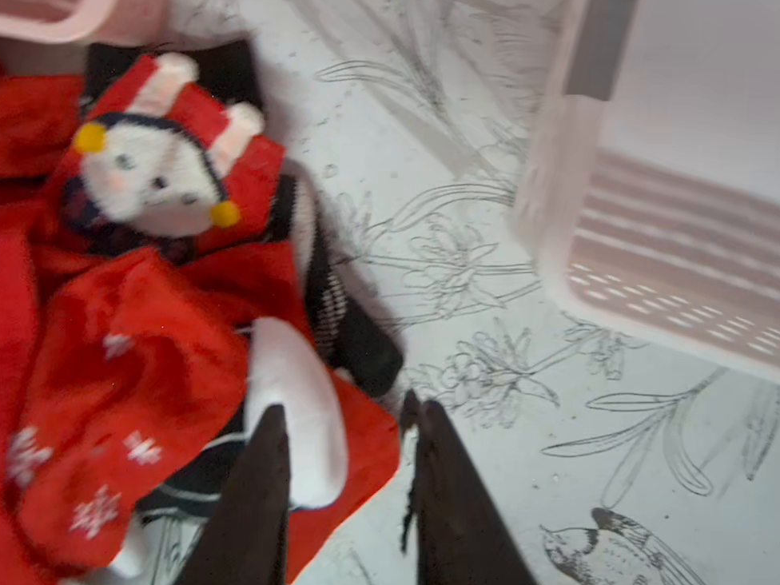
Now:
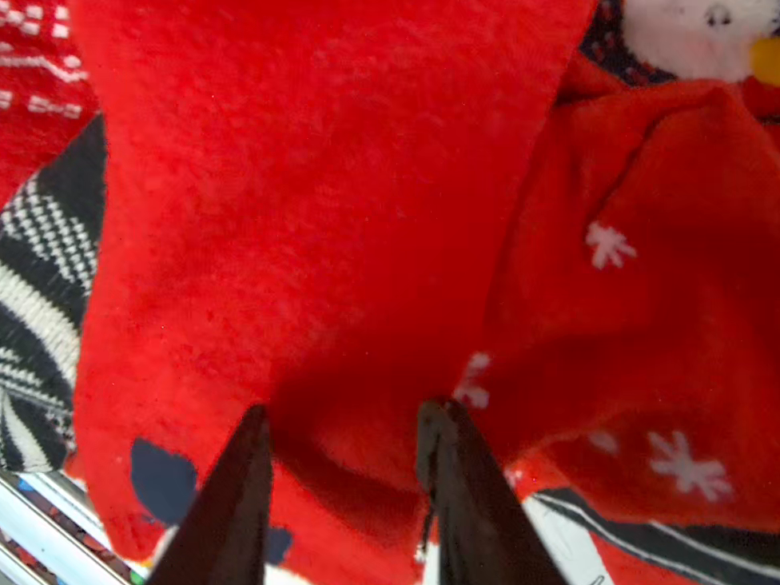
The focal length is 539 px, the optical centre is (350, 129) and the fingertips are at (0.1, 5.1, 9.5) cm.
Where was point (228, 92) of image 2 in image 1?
out of view
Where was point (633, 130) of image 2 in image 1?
[105, 286]
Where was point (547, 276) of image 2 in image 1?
[65, 381]
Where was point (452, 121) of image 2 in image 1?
out of view
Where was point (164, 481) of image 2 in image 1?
out of view
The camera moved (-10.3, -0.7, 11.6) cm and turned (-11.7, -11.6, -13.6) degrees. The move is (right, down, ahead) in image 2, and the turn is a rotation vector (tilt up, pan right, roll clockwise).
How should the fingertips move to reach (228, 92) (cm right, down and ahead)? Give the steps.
Same point in image 1: out of view, so can't triangulate
Depth ≈ 8.0 cm
Right of the camera = (x − centre x) × depth ÷ focal length = (228 − 350) × 8.0 ÷ 539 = -1.8 cm
Down from the camera = (y − centre y) × depth ÷ focal length = (92 − 129) × 8.0 ÷ 539 = -0.5 cm
Offset = (right, down, depth) − fingertips = (-1.8, -0.5, 8.0) − (0.1, 5.1, 9.5) = (-1.9, -5.6, -1.5) cm
Between the fingers? no
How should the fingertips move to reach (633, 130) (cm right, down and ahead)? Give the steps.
Same point in image 1: (105, 286)
Lens distortion: small
With the camera's turn undone = (105, 286) rotated by (11.7, 11.6, 13.6) degrees = (217, 123)
Shift in x = 217 − 633 = -416 px
Pixels from centre = 217 − 350 = -133 px
Depth = (focal length × move right − pixels from centre × move ahead) ÷ shift = (539 × (-10.3) − (-133) × 11.6) ÷ (-416) = (-5551.7 − (-1542.8)) ÷ (-416) = -4008.9 ÷ (-416) = 9.6 cm
Right of the camera = (x − centre x) × depth ÷ focal length = (633 − 350) × 9.6 ÷ 539 = 5.0 cm
Down from the camera = (y − centre y) × depth ÷ focal length = (130 − 129) × 9.6 ÷ 539 = 0.0 cm
Offset = (right, down, depth) − fingertips = (5.0, 0.0, 9.6) − (0.1, 5.1, 9.5) = (4.9, -5.1, 0.1) cm
Between the fingers? no
